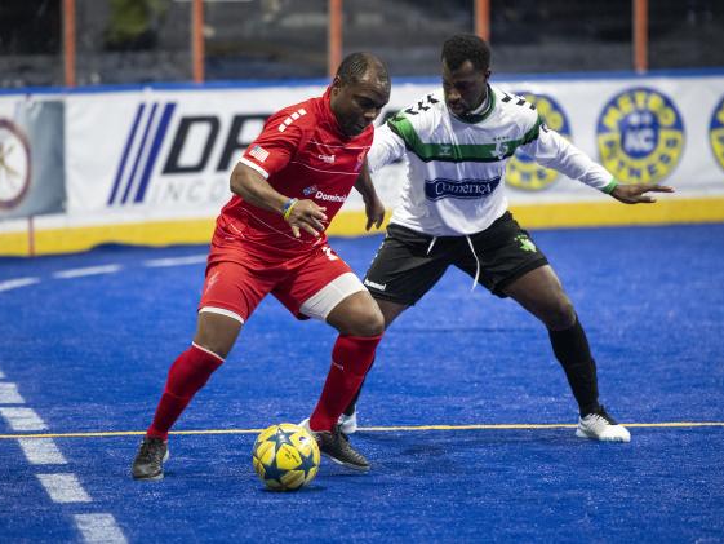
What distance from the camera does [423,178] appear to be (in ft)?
50.9

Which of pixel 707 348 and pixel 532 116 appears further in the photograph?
pixel 707 348

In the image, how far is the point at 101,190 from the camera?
3022 centimetres

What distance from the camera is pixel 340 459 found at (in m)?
14.2

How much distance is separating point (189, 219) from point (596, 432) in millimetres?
16150

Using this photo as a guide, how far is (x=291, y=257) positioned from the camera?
1403 centimetres

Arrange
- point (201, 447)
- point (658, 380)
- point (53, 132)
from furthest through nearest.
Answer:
point (53, 132), point (658, 380), point (201, 447)

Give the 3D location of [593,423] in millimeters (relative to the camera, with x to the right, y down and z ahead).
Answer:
(1120, 732, 15287)

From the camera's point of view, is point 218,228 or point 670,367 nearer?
point 218,228

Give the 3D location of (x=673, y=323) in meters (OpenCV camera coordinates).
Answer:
(2.20, 0.37, 22.34)

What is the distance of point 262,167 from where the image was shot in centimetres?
1319

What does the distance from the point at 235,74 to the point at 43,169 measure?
227 inches

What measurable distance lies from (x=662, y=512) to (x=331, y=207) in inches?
95.6

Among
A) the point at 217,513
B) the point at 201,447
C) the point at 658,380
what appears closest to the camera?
the point at 217,513

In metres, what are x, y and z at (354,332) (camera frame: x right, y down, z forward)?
(-0.03, 0.27, 14.09)

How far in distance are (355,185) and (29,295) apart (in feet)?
34.6

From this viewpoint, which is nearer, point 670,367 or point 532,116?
point 532,116

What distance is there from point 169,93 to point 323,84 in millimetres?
2060

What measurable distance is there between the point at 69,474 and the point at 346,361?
1369mm

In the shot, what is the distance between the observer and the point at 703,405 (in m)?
16.8

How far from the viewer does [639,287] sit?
25.8 m

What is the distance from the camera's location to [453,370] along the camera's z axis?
62.8 ft

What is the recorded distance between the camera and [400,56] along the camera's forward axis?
36.6 metres
